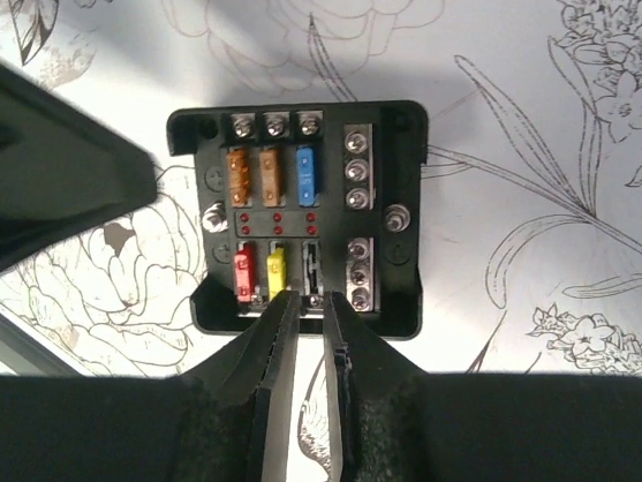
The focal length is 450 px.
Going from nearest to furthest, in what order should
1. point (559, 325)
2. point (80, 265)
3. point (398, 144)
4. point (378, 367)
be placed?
point (378, 367) → point (398, 144) → point (559, 325) → point (80, 265)

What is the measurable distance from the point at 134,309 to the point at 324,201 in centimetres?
11.6

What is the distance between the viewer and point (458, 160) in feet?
0.585

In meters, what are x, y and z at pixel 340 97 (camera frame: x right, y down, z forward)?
(0.008, -0.056, 0.177)

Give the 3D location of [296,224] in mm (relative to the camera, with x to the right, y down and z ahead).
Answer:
(-9, -6, 167)

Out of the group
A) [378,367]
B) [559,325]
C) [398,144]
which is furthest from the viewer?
[559,325]

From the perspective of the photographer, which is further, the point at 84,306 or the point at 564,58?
the point at 84,306

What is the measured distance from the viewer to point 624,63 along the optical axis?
0.161 m

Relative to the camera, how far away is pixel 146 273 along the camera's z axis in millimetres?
210

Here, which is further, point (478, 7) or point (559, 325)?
point (559, 325)

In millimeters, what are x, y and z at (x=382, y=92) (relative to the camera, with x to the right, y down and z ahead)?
(23, -57, 174)

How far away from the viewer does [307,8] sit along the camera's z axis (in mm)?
169

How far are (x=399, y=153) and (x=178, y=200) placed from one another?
0.321 feet

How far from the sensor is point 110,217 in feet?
0.345

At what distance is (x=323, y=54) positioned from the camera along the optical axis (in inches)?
6.81

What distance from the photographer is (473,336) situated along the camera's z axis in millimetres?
199

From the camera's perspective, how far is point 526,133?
6.78 inches

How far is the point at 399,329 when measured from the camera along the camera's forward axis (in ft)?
0.557

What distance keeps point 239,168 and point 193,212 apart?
48 mm

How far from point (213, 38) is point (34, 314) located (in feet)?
0.535

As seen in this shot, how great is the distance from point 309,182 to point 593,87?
10.9 cm

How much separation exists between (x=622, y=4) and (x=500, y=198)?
3.01 inches

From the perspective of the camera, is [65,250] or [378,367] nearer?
[378,367]
